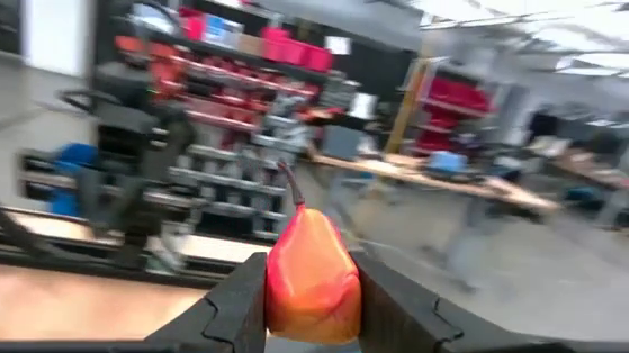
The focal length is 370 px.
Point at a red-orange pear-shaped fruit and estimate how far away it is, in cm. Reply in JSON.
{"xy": [313, 275], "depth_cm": 8.9}
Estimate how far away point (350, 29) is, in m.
4.604
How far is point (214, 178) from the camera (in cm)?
230.3
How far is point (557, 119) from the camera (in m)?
4.687
